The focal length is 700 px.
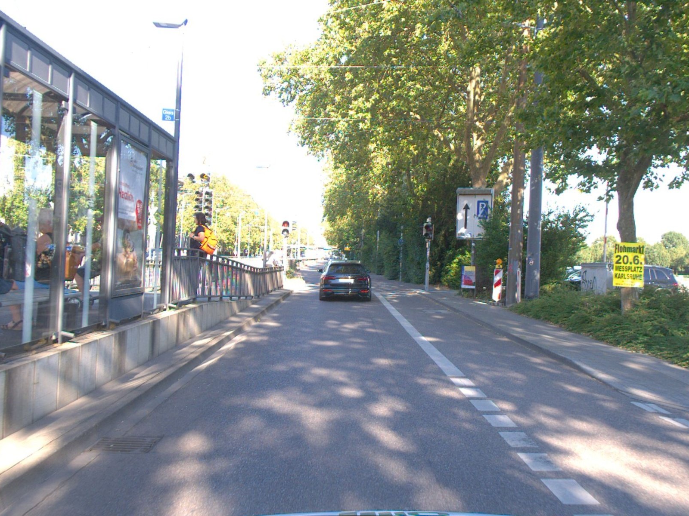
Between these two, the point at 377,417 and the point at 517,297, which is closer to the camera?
the point at 377,417

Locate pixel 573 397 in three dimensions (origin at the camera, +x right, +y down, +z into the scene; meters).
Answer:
(2.69, 1.56, 8.12)

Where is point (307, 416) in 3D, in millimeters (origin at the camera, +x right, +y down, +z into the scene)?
(-377, 1567, 7193)

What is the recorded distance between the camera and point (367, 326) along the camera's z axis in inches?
655

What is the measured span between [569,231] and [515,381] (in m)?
16.3

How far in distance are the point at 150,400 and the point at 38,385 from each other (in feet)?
6.08

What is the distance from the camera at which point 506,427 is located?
6660 mm

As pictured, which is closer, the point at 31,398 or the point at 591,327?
the point at 31,398

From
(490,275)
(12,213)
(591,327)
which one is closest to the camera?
(591,327)

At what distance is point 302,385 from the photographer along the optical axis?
878 cm

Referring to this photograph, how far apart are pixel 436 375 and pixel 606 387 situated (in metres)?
2.25

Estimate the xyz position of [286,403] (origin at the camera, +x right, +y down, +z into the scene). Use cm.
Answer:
(-64, 154, 773)

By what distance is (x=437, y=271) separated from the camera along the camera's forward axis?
3999 centimetres

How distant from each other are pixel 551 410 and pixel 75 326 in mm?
5205

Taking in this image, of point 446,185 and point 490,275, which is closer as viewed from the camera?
point 490,275

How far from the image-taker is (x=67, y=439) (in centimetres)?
565

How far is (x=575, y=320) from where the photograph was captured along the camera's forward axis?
16.3 meters

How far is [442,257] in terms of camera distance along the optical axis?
4189 cm

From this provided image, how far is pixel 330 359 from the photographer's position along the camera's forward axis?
36.3ft

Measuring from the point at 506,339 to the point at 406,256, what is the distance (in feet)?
123

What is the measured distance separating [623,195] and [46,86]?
12.4 m

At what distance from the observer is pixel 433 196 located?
127 feet

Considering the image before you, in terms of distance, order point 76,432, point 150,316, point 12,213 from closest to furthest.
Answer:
point 76,432 < point 150,316 < point 12,213
